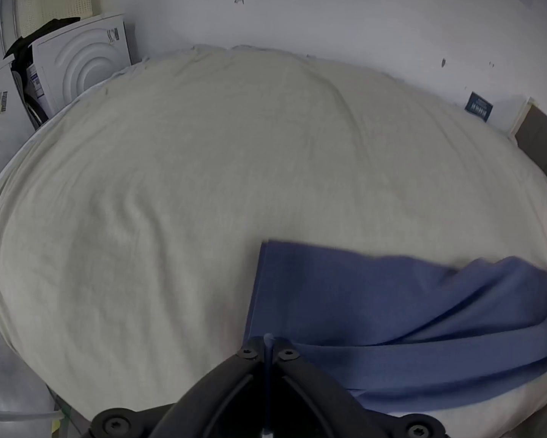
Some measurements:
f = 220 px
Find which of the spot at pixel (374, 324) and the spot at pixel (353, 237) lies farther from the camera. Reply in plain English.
Comparing the spot at pixel (374, 324) with the spot at pixel (353, 237), the object at greater depth is the spot at pixel (353, 237).
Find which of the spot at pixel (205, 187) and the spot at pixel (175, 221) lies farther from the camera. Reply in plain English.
Comparing the spot at pixel (205, 187) with the spot at pixel (175, 221), the object at greater depth is the spot at pixel (205, 187).
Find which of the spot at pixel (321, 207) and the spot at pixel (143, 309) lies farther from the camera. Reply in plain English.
Comparing the spot at pixel (321, 207) with the spot at pixel (143, 309), the object at greater depth is the spot at pixel (321, 207).
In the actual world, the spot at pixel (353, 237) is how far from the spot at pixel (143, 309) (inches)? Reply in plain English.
The 3D distance between the spot at pixel (353, 237) and the spot at pixel (143, 309) comes to 6.7 inches.
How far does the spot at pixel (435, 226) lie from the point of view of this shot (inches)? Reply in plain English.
The spot at pixel (435, 226) sits 7.4 inches from the camera.
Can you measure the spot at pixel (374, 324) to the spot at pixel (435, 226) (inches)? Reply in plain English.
The Euclidean distance from the spot at pixel (374, 324) to the spot at pixel (435, 226) measures 5.2 inches.
